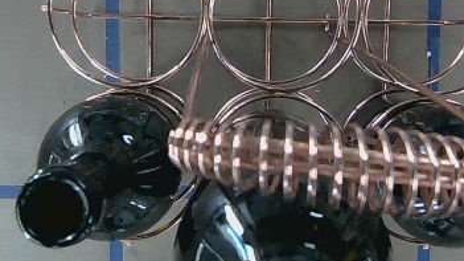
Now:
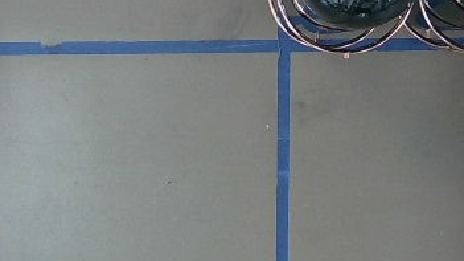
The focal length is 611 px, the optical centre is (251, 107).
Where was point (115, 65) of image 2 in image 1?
out of view
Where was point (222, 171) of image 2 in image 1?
out of view
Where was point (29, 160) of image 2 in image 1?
out of view
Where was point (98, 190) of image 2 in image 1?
out of view
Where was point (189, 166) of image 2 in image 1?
out of view
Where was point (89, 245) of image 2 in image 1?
out of view
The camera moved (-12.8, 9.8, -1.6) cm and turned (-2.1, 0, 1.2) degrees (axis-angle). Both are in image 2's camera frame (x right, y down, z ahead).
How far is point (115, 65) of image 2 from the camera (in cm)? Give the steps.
Same point in image 1: out of view, so can't triangulate
Estimated depth ~ 48.1 cm
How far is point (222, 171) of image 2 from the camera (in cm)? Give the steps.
Same point in image 1: out of view, so can't triangulate
Estimated depth ~ 49.7 cm
